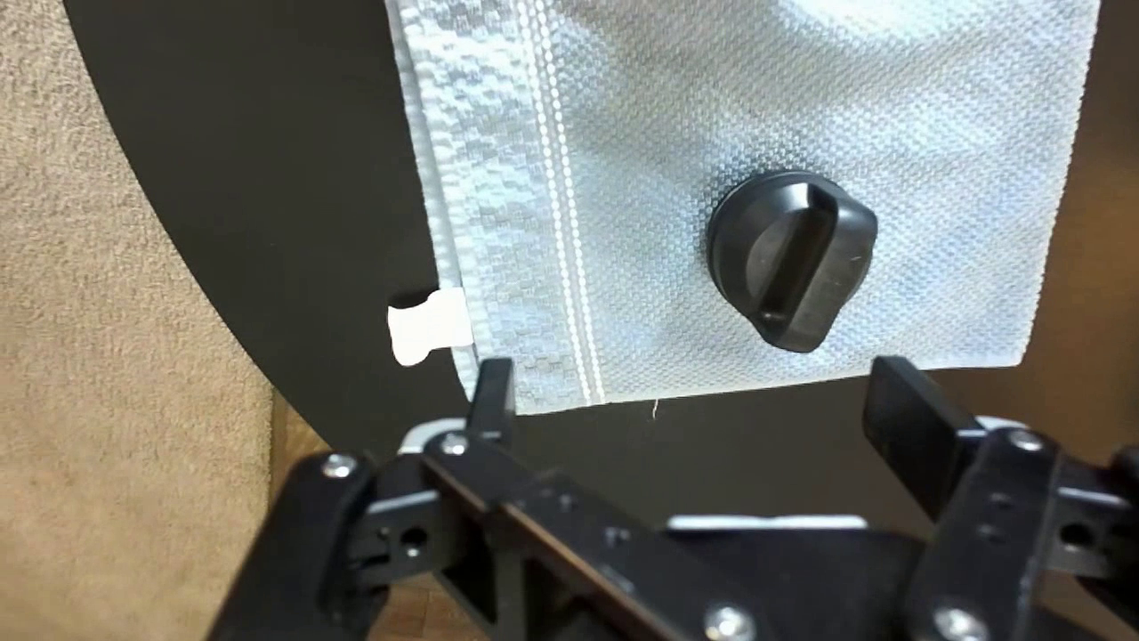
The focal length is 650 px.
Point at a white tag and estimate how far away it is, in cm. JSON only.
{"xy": [427, 329], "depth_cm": 36.9}
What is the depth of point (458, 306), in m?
0.367
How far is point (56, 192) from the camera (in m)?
1.076
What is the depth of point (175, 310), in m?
1.175
